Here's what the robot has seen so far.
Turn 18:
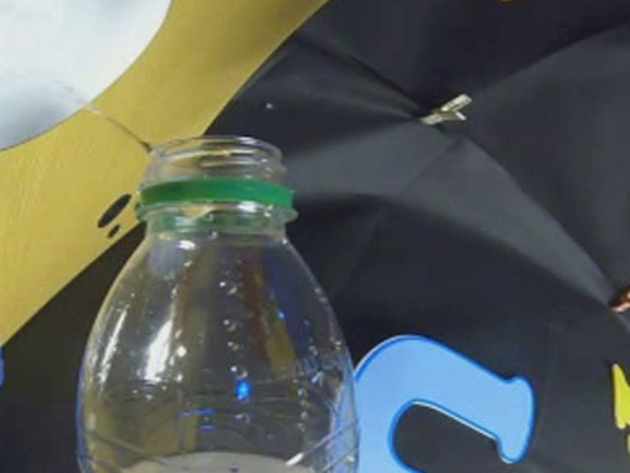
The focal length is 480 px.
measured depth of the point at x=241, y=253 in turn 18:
9.8 centimeters.
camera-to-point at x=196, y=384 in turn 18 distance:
8.2 centimeters.
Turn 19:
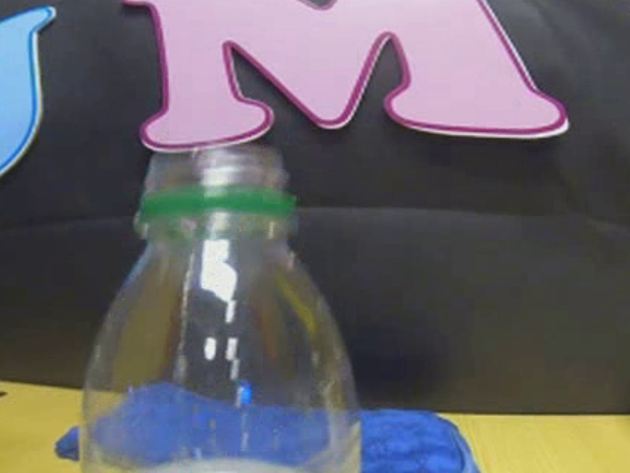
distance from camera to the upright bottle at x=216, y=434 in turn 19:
7.7 centimeters.
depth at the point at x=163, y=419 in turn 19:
7.6 centimeters.
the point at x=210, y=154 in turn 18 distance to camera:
10.0 centimeters.
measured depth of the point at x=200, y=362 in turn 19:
8.1 centimeters.
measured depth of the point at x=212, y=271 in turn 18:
9.4 centimeters.
